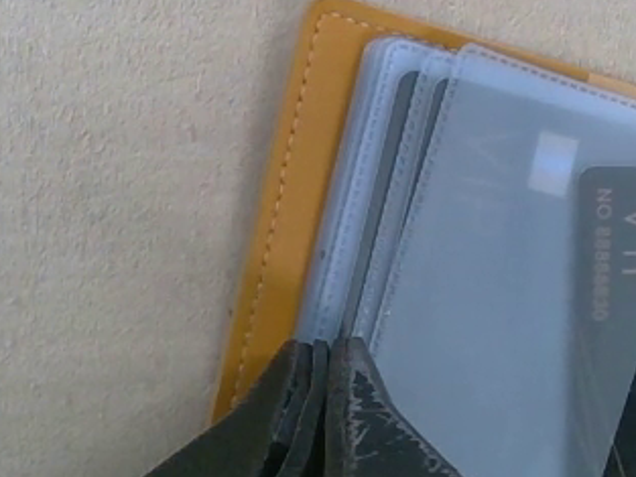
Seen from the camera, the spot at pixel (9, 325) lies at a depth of 148 millimeters.
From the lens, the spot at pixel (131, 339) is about 153 millimeters away.
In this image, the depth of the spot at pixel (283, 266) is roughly 157 millimeters.
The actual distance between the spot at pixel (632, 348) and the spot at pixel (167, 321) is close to 86 millimeters.
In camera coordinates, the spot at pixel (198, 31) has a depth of 151 millimeters.
